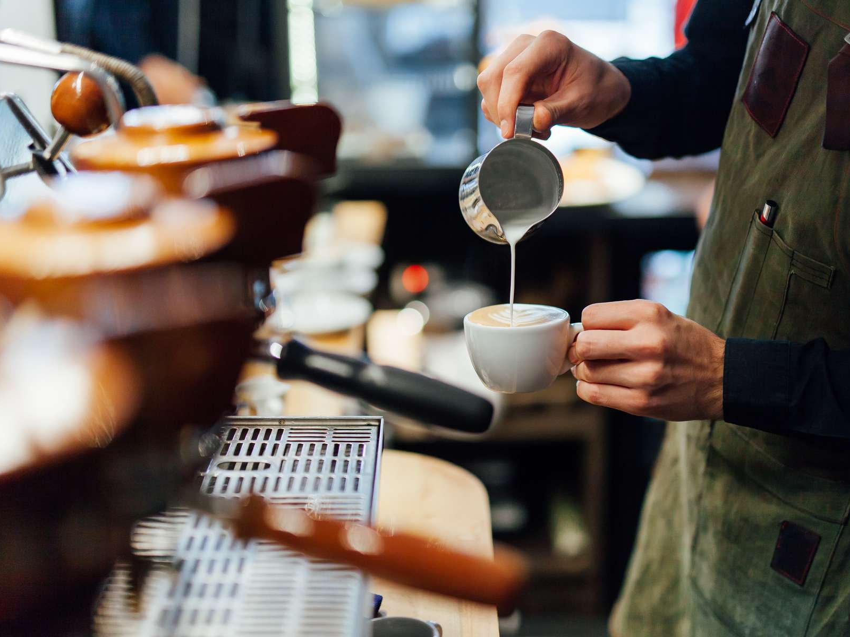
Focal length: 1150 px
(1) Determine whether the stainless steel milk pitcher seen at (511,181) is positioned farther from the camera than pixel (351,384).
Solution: Yes
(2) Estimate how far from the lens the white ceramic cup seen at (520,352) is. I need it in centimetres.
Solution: Estimated at 98.9cm.
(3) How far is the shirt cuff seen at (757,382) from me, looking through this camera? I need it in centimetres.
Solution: The camera is 99.6cm from the shirt cuff seen at (757,382).
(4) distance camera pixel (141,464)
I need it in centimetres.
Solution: It's about 66.9cm away.
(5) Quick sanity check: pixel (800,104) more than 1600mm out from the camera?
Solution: No
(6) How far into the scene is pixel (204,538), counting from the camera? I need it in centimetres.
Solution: The depth is 80.4cm.
